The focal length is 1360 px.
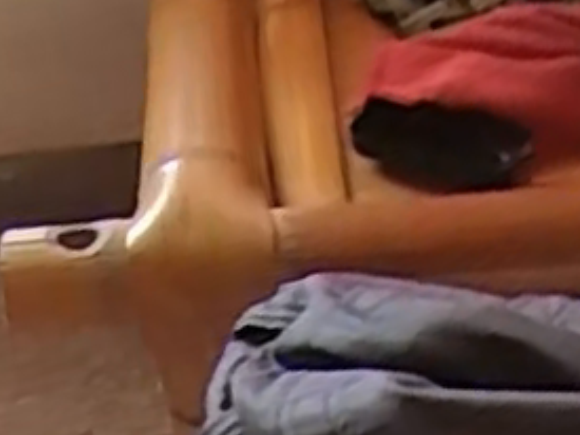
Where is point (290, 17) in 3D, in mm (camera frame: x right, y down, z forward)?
(0, -153, 1045)

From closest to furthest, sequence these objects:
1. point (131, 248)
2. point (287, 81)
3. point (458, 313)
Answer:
point (458, 313), point (131, 248), point (287, 81)

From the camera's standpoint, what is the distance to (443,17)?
97.6 centimetres

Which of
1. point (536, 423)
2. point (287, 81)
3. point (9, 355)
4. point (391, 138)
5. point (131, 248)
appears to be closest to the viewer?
point (536, 423)

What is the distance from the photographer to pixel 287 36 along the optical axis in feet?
3.380

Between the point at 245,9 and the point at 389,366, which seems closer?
the point at 389,366

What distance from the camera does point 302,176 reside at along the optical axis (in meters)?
0.926

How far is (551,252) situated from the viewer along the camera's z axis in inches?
31.39

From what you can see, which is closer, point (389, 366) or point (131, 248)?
point (389, 366)

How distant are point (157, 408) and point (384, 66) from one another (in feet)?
1.701

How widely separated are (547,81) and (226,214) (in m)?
0.241

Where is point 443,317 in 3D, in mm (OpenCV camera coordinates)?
(67, 44, 603)

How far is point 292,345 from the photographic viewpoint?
0.644 meters

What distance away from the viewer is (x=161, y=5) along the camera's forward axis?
1034 mm

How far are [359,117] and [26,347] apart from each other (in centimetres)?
58.3

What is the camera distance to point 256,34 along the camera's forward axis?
3.307 ft

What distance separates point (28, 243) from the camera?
0.796 m

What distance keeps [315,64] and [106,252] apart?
0.916ft

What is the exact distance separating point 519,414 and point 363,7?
57.2 centimetres

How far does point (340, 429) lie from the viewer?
565 mm

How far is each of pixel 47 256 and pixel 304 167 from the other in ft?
0.705

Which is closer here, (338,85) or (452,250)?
(452,250)

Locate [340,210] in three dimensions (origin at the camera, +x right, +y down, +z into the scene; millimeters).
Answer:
(30, -5, 826)
